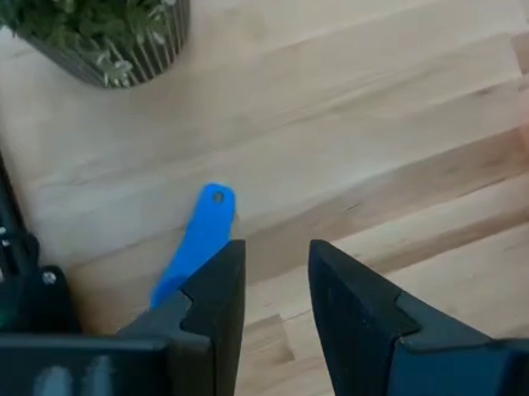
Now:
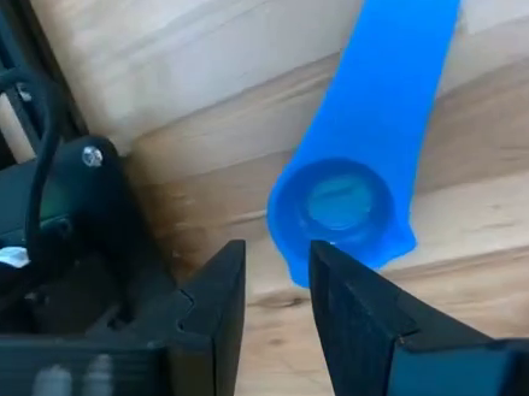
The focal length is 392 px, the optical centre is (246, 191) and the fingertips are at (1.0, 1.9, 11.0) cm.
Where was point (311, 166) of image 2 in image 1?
[174, 278]
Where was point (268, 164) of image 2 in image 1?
[148, 280]
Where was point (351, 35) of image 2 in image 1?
[190, 220]
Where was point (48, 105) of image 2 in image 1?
[25, 247]
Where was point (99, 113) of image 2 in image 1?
[47, 255]
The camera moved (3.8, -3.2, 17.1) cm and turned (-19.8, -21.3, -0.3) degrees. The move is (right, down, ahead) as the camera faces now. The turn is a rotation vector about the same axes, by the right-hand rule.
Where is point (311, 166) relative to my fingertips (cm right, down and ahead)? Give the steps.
In image 1: (174, 278)
Lens distortion: small, but the shift is too small to rely on once the turn is undone
Estimated depth ~ 15.2 cm
Right of the camera = (x - centre x) * depth / focal length = (311 - 246) * 15.2 / 392 = 2.5 cm
Down from the camera = (y - centre y) * depth / focal length = (166 - 191) * 15.2 / 392 = -1.0 cm
From the fingertips = (right, down, depth) - fingertips = (2.5, -1.0, 15.2) - (1.0, 1.9, 11.0) = (1.5, -2.9, 4.2) cm
Would the fingertips close on that exact spot? no
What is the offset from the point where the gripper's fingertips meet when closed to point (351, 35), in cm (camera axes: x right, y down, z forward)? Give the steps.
In image 1: (190, 220)
Lens distortion: too large to triangulate
Estimated depth ~ 14.0 cm
Right of the camera = (x - centre x) * depth / focal length = (351 - 246) * 14.0 / 392 = 3.8 cm
Down from the camera = (y - centre y) * depth / focal length = (35 - 191) * 14.0 / 392 = -5.6 cm
From the fingertips = (right, down, depth) - fingertips = (3.8, -5.6, 14.0) - (1.0, 1.9, 11.0) = (2.8, -7.5, 3.0) cm
Would the fingertips close on that exact spot? no
